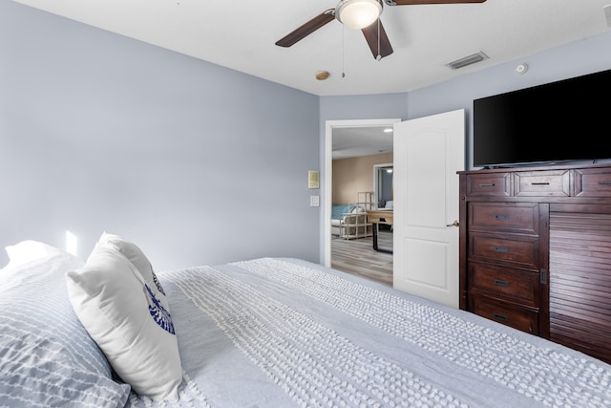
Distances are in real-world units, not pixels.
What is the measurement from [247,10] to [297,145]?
1.53m

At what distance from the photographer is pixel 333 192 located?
1006 centimetres

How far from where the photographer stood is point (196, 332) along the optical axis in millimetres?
1020

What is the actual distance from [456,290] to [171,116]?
10.1ft

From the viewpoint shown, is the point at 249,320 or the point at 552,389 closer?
the point at 552,389

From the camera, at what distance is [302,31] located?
1.63 metres

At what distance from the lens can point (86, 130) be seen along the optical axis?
2.01 meters

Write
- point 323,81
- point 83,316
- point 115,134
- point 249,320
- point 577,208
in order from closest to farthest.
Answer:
point 83,316 < point 249,320 < point 577,208 < point 115,134 < point 323,81

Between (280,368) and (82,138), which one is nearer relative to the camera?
(280,368)

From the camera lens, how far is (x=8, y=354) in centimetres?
53

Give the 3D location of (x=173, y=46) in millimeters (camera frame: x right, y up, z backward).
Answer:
(-1092, 1300, -2309)

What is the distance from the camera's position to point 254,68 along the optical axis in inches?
106

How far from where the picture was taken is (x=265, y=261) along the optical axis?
83.1 inches

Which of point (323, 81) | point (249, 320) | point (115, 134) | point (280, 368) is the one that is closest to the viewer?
point (280, 368)

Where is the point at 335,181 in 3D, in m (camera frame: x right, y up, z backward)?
(1.10, 0.84, -10.23)

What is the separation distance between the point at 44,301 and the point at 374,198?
28.3 ft

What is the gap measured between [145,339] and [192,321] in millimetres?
421

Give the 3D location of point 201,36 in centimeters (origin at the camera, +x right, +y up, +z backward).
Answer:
(-80, 128, -215)

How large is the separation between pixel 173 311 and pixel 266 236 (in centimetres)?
177

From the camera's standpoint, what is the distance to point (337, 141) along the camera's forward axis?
6.61 m

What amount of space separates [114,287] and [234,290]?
80 centimetres

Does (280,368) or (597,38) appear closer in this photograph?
(280,368)

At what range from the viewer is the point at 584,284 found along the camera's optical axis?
5.75 ft
